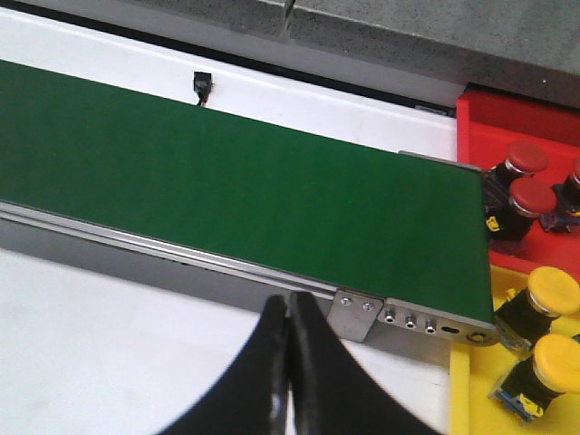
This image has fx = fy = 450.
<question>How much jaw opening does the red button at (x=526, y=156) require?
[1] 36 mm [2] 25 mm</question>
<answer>[1]</answer>
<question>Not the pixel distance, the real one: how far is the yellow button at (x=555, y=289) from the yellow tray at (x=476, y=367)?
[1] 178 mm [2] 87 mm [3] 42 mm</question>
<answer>[2]</answer>
